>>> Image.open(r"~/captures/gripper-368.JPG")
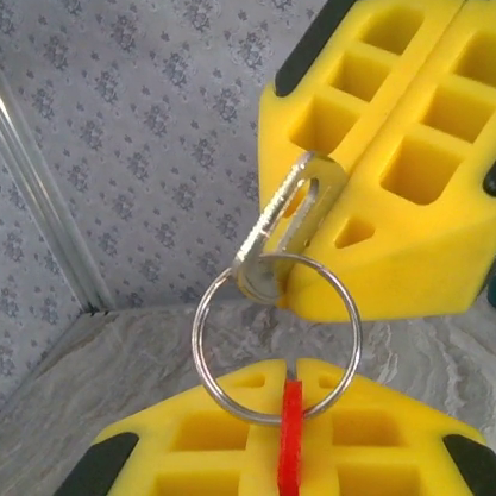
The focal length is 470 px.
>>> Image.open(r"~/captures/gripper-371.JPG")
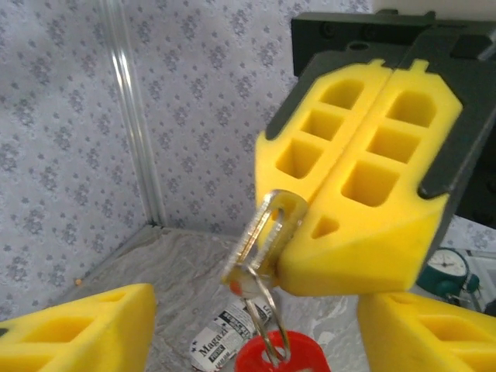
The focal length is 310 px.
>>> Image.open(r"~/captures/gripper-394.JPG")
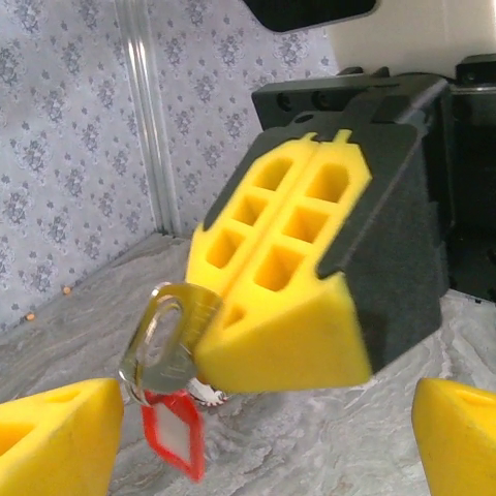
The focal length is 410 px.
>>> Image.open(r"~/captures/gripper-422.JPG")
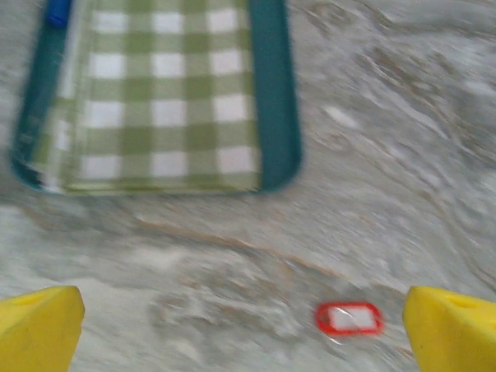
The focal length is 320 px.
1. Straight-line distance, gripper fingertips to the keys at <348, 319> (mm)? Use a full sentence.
The gap between the jaw tips and the keys at <348, 319> is about 168 millimetres.
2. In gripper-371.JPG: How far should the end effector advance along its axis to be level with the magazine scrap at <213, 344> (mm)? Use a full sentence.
Measured along the approach axis, the fingertips are short of the magazine scrap at <213, 344> by 237 millimetres.
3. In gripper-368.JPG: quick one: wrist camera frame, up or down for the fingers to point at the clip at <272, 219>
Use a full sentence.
In image space, the end effector points at the clip at <272, 219> after moving up.
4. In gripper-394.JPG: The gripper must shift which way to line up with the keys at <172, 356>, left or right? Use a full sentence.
For alignment with the keys at <172, 356>, the direction of travel is left.
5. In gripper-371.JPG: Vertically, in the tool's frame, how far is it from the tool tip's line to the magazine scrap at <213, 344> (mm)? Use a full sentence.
In the eye-in-hand camera, the up/down gap between the gripper's aim and the magazine scrap at <213, 344> is 337 millimetres down.
